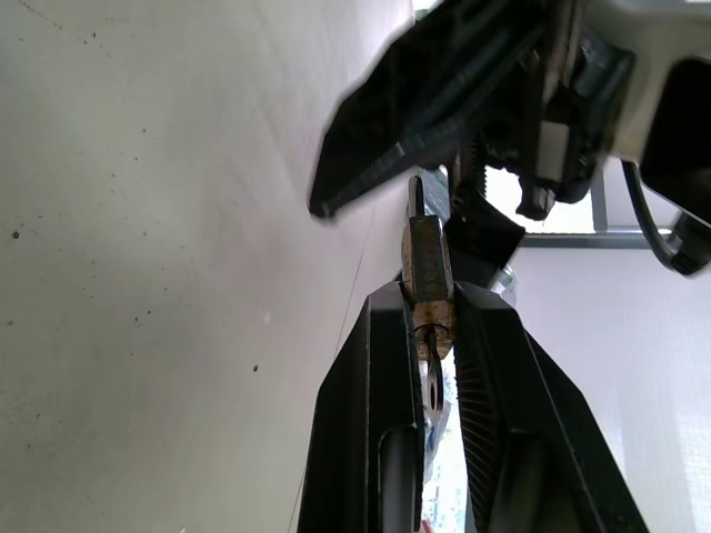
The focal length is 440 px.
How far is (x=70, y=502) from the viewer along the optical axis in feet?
0.379

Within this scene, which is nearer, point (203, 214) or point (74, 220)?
point (74, 220)

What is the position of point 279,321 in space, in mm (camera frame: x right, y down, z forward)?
(-38, 30, 235)

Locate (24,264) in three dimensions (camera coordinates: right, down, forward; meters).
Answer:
(-0.078, 0.000, 0.104)

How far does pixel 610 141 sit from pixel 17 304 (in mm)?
159

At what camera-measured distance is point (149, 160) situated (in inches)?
5.69

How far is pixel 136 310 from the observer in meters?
0.139

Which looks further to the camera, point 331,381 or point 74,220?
point 74,220

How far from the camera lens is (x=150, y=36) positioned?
0.476ft

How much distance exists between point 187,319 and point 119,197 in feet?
0.171

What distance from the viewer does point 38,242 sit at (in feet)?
0.353

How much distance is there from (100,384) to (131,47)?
0.342 ft

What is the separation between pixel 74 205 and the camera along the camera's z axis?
118mm

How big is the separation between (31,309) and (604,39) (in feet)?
0.518

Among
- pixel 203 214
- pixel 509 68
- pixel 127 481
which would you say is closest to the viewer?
pixel 509 68

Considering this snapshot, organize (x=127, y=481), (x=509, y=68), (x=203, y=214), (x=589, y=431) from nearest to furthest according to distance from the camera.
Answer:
(x=589, y=431) < (x=509, y=68) < (x=127, y=481) < (x=203, y=214)

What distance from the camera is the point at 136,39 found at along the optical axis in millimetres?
139

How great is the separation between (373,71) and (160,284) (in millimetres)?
102

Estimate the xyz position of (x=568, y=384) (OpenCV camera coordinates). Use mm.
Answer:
(34, 18, 67)

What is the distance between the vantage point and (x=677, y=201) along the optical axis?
0.124 meters

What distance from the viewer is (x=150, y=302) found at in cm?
14.5

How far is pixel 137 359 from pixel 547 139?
0.137 m
